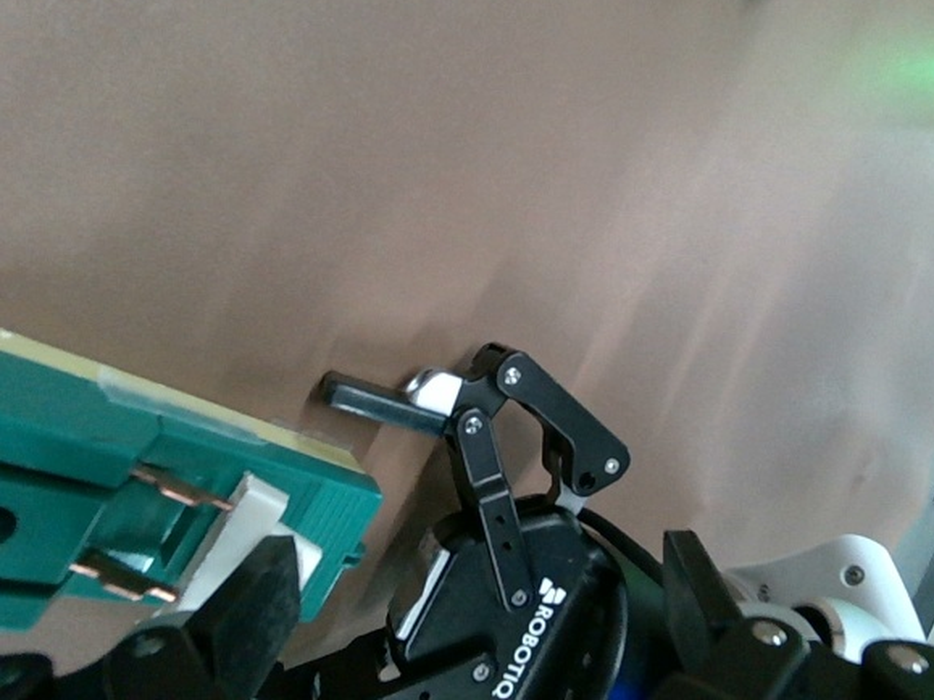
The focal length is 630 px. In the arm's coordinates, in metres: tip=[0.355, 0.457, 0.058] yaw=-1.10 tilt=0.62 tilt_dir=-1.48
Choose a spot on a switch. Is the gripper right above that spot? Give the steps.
Switch: pixel (178, 481)
Going straight down, the gripper lands at: (383, 441)
Offset right in the picture ≈ -0.063 m
Offset up in the picture ≈ 0.029 m (as if seen from straight overhead; perspective puts the point's pixel below the landing spot)
Picture right, in the arm's axes = (cos(yaw), sin(yaw)) = (cos(-1.10), sin(-1.10)) = (0.454, -0.891)
Picture up, in the arm's axes = (-sin(yaw), cos(yaw)) = (0.891, 0.454)
Move = offset right * picture right + offset up * picture up = -0.063 * (0.454, -0.891) + 0.029 * (0.891, 0.454) = (-0.003, 0.069) m
Target = tip + move = (0.355, 0.457) + (-0.003, 0.069) = (0.352, 0.526) m
Length of the move = sqrt((-0.003)^2 + 0.069^2) = 0.069 m
Lined up (within 0.02 m)? 0.069 >= 0.02, so no
